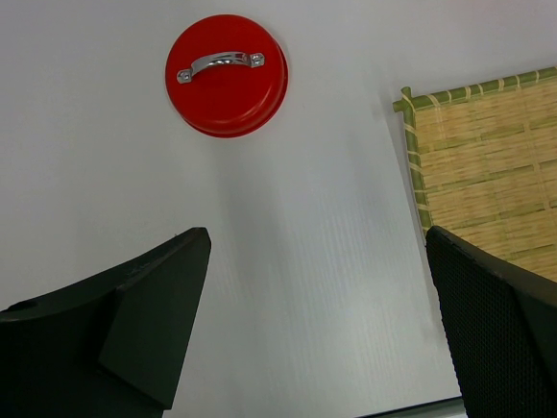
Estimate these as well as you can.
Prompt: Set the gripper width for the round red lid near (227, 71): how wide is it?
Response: Approximately 0.108 metres.

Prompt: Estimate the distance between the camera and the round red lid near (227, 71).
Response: Approximately 0.320 metres.

